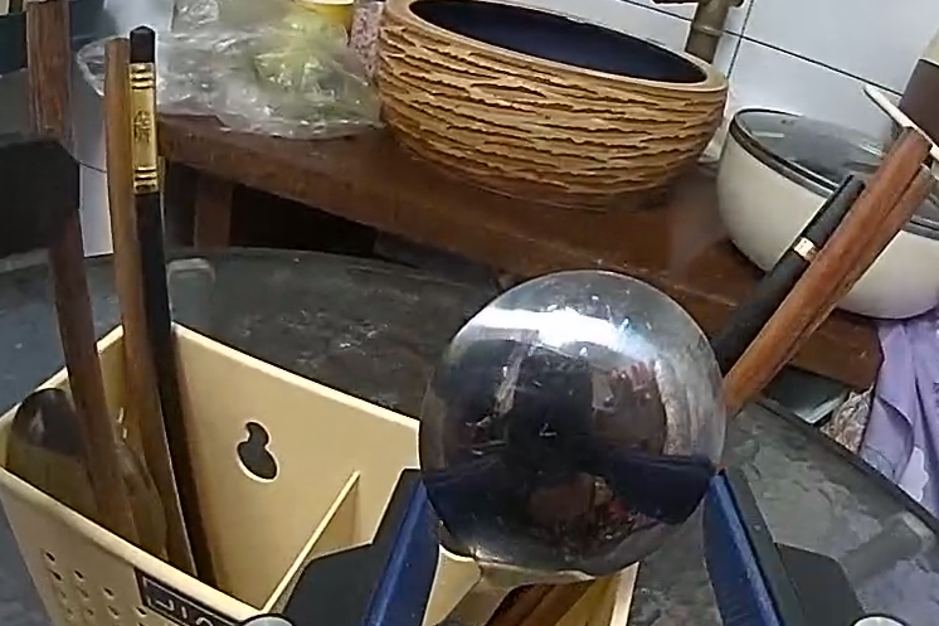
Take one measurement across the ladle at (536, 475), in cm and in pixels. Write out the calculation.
Physical span ≈ 4.4 cm
Opposite edges: (424, 473), (709, 479)
Apparent span = √((709 - 424)² + (479 - 473)²) = 285 px
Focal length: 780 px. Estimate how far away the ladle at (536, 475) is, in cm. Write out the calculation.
Depth = focal length · physical span / apparent span = 780 · 4.4 / 285 = 12.0 cm
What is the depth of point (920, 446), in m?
0.638
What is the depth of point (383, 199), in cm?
69.6
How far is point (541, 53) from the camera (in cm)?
96.1
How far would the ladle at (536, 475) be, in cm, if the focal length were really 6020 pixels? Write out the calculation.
Depth = focal length · physical span / apparent span = 6020 · 4.4 / 285 = 92.9 cm
